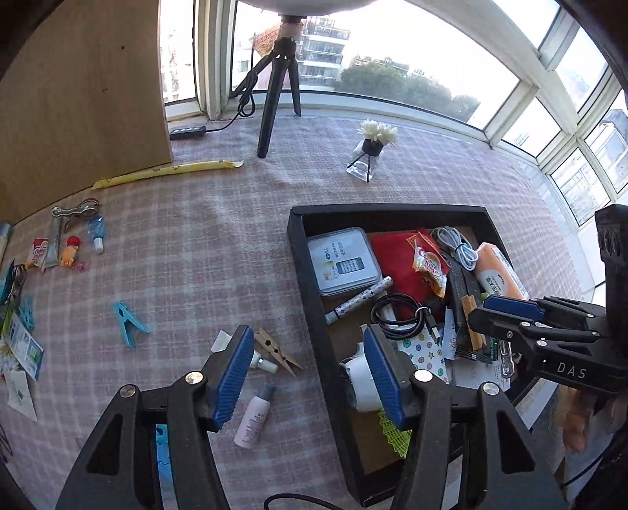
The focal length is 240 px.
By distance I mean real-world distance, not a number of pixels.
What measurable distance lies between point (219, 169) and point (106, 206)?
0.581 feet

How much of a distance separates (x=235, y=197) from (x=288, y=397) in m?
0.239

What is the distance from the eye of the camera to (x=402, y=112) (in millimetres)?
472

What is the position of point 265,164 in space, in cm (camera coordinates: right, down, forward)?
(-6.2, -14.2, 31.4)

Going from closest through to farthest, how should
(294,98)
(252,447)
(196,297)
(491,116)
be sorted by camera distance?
(252,447) → (196,297) → (294,98) → (491,116)

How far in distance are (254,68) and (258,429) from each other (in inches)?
18.05

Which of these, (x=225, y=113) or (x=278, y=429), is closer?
(x=278, y=429)

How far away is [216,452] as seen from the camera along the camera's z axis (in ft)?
0.545

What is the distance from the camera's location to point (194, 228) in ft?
0.841

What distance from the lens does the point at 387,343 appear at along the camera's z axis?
0.316 feet

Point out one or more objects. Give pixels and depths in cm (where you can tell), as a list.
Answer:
- patterned lighter (359, 299): 22.9 cm
- black tray (306, 267): 22.0 cm
- wooden clothespin (469, 306)
- grey tin (342, 260): 24.0 cm
- tripod (275, 90): 26.1 cm
- blue clothespin (128, 320): 19.2 cm

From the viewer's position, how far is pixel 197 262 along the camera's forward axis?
0.241m

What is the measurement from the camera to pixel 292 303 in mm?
245

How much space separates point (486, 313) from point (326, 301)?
0.151 m

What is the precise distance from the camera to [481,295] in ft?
0.844

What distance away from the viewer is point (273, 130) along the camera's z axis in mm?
357

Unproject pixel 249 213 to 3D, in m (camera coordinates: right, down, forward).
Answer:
(-0.073, -0.063, 0.279)

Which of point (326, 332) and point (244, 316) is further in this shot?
point (244, 316)
